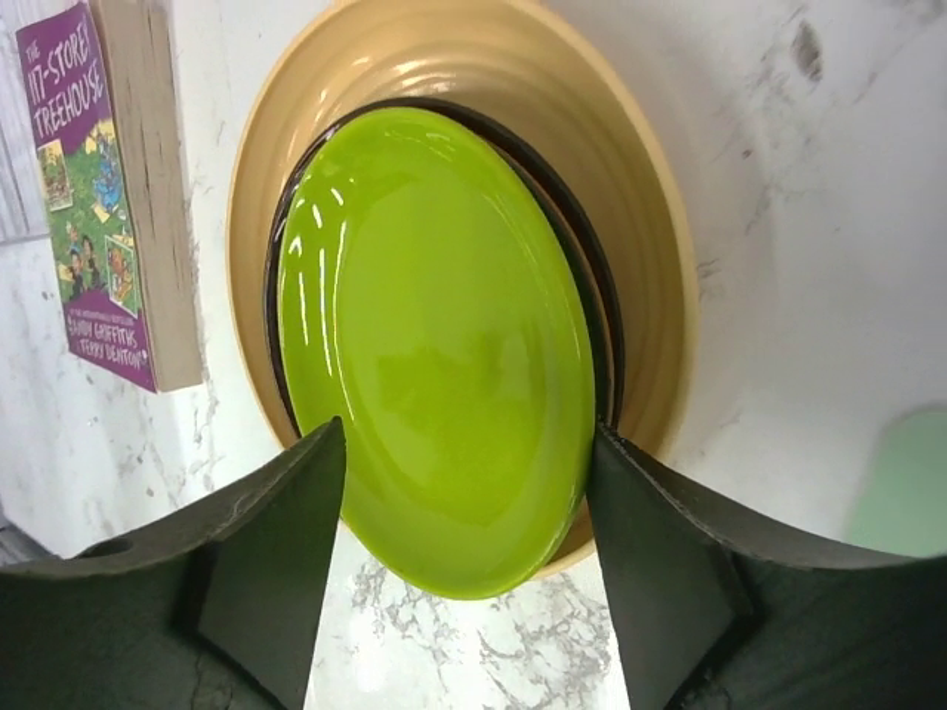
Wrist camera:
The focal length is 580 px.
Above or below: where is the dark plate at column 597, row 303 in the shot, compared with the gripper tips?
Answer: above
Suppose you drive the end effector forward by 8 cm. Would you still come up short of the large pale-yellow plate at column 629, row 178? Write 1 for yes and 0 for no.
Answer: 0
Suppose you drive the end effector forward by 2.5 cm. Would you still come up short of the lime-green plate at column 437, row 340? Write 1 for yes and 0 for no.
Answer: 1
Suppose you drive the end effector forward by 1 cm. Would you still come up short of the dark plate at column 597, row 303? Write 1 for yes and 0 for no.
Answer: 1
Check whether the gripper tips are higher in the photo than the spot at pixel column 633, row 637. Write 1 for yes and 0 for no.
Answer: 1
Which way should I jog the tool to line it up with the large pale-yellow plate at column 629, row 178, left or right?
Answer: right
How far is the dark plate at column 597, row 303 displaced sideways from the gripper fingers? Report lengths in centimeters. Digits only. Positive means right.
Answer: 3.4
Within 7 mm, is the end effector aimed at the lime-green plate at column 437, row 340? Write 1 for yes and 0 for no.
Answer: 0
